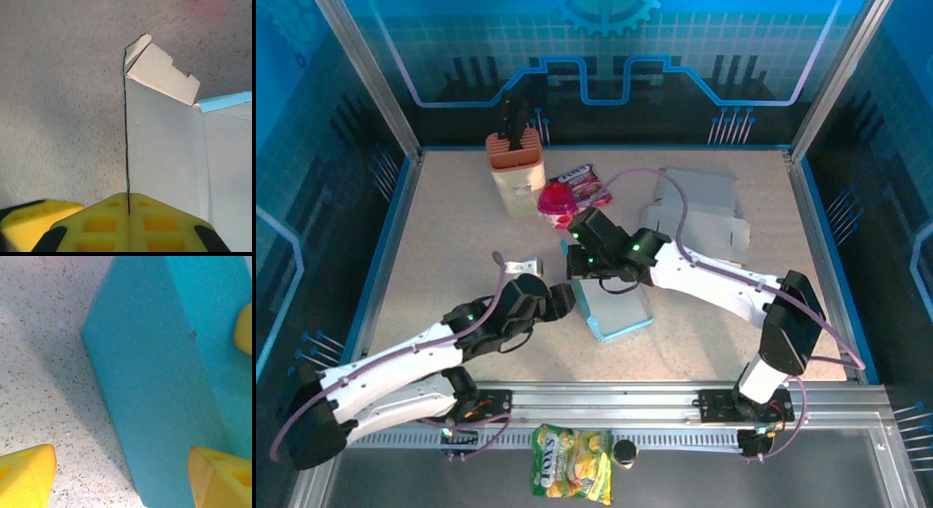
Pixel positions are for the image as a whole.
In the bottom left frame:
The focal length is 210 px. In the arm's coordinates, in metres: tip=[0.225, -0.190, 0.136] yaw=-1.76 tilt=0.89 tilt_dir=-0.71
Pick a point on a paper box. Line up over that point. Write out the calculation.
Paper box: at (161, 387)
Spot straight below the gripper: (55, 446)
Gap right in the image ≈ 0.033 m
Gap up in the image ≈ 0.039 m
Image right, in the arm's axes = (cos(yaw), sin(yaw)) = (cos(-1.76), sin(-1.76)) = (-0.188, -0.982)
Image up, in the arm's axes = (-sin(yaw), cos(yaw)) = (0.982, -0.188)
Move = gap right × image right + gap up × image up = 0.033 × (-0.188, -0.982) + 0.039 × (0.982, -0.188) = (0.032, -0.040) m
Target = tip + move = (0.225, -0.190) + (0.032, -0.040) = (0.257, -0.230) m
Length of the move = √(0.032² + (-0.040)²) = 0.051 m
Already lined up (within 0.02 m)? 0.051 ≥ 0.02, so no
